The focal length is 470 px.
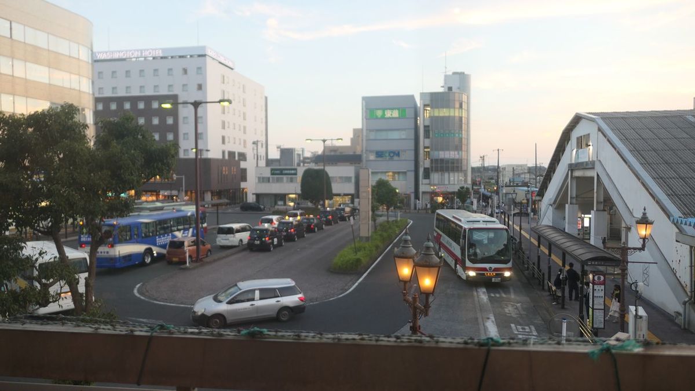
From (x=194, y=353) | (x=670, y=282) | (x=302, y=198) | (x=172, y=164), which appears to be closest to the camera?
(x=194, y=353)

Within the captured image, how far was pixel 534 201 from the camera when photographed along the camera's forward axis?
65000 mm

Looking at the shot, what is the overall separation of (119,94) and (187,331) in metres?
83.8

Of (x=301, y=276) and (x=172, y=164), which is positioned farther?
(x=301, y=276)

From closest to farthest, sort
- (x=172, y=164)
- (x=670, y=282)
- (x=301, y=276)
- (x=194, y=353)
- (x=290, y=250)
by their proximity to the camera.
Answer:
(x=194, y=353) → (x=172, y=164) → (x=670, y=282) → (x=301, y=276) → (x=290, y=250)

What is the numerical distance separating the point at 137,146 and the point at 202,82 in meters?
66.9

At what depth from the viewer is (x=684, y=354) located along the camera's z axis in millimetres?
2609

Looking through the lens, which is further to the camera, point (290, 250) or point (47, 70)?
point (47, 70)

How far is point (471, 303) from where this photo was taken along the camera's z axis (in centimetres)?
1759

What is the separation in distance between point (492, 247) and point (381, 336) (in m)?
18.0

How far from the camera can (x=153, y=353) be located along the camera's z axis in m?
3.11

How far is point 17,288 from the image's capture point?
13.6m

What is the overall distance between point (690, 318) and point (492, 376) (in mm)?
15334

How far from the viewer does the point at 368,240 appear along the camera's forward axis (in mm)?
32062

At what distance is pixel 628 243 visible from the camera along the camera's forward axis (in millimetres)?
21812

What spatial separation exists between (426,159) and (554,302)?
2433 inches

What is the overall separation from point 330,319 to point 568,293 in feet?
33.5

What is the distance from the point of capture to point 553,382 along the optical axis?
2.73m

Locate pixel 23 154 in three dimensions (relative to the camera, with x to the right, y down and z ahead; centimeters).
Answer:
(-664, -84, 971)

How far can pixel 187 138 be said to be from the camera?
7394 cm

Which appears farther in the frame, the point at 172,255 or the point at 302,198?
the point at 302,198

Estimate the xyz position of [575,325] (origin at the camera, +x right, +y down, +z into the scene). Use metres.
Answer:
(7.08, 4.05, 14.71)

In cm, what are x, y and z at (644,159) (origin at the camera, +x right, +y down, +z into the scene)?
(1361, -164, 2167)
